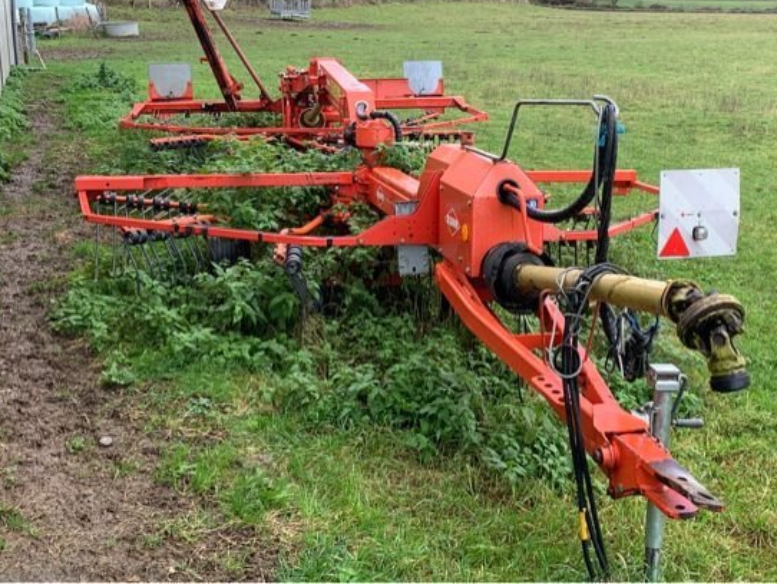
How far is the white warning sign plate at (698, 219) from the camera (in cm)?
329.9
